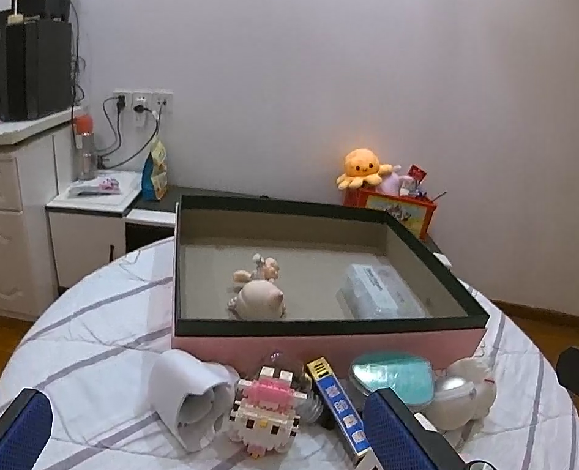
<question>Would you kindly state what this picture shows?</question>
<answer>The picture shows a marble-patterned table in a room, with an open box and an assortment of small toys and other objects on it.</answer>
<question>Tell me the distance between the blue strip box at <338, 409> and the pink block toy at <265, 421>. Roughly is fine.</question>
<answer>The distance from the blue strip box at <338, 409> to the pink block toy at <265, 421> is 0.06 m.</answer>
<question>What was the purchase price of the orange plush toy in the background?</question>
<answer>The photo cannot show that.</answer>
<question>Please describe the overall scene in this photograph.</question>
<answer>A round, white marble-patterned table holds an open box with a dark rim, inside which lie a small pale figurine and a whitish rectangular packet. Several small items, including a pink and white block toy and a narrow blue and yellow box, are gathered in front of it. Behind the table are a plain pale wall with electrical outlets, white cabinets and an orange plush toy.</answer>
